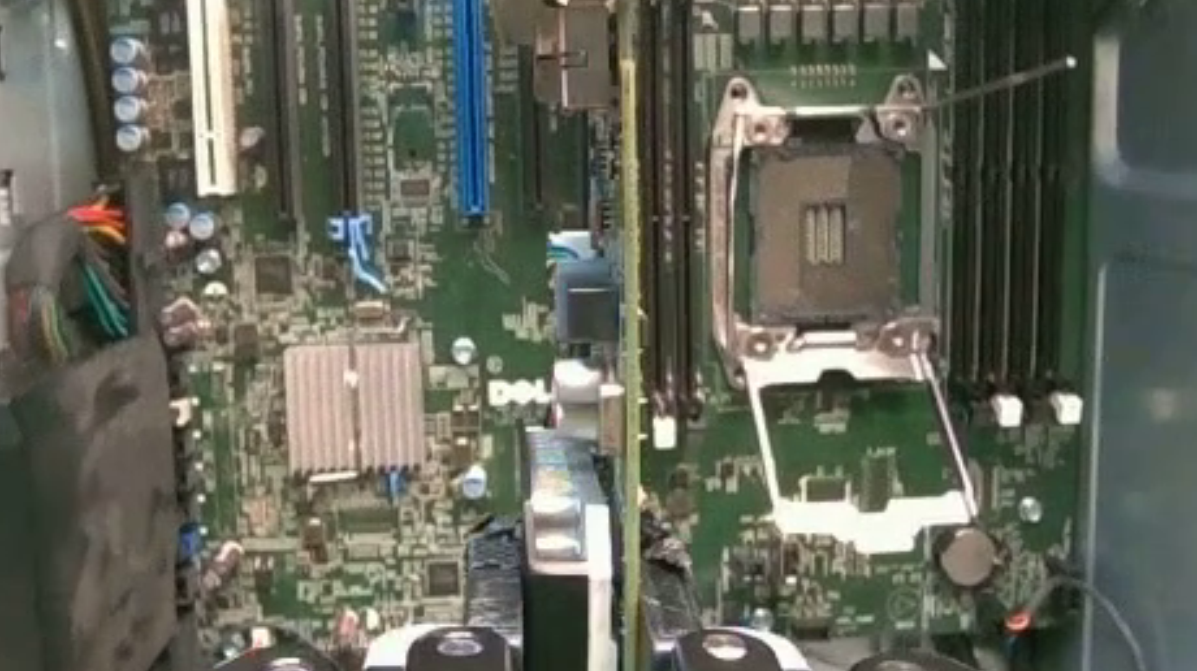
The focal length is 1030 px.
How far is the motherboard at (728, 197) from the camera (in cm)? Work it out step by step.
True span ≈ 30.3 cm
Edges: (167, 254), (1083, 161)
Span in pixels = √((1083 − 167)² + (254 − 161)²) = 921 px
Depth = focal length × true span / span in pixels = 1030 × 30.3 / 921 = 33.9 cm
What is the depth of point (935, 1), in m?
0.333
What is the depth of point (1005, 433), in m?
0.350
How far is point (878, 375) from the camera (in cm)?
33.1
